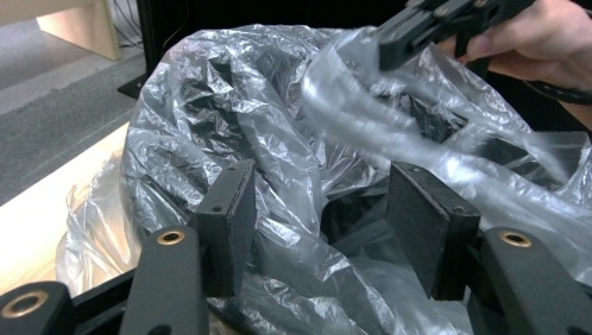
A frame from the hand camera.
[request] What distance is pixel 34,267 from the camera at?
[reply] 34.0 cm
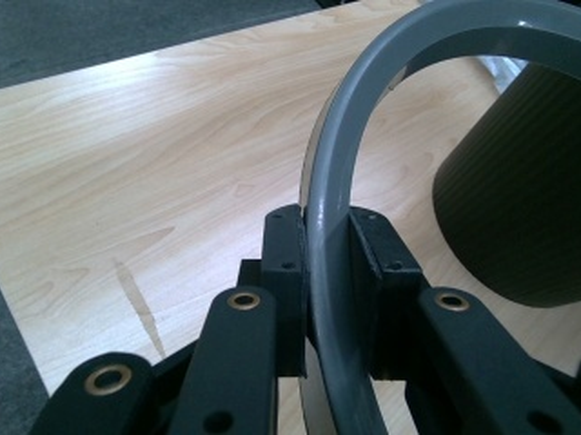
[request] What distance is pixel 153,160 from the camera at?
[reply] 35.7 cm
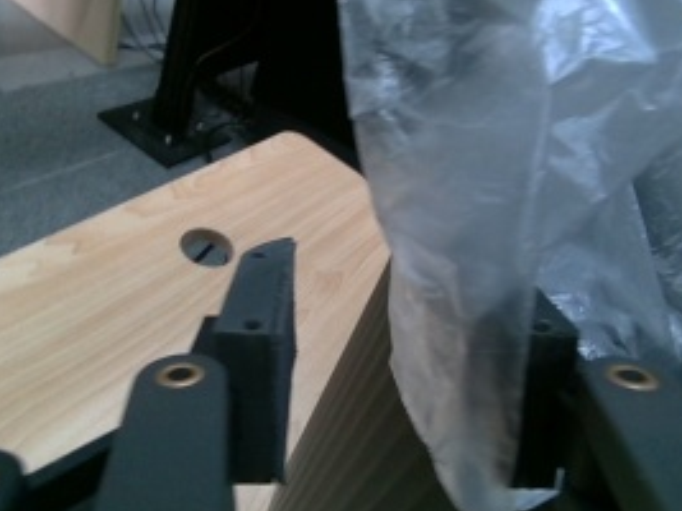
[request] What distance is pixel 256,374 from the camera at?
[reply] 7.7 cm
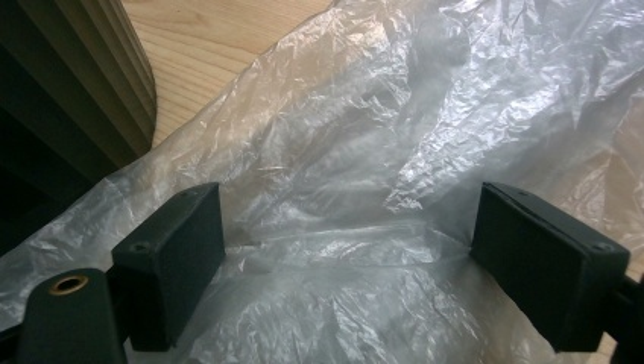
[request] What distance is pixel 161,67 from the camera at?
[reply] 14.2 cm
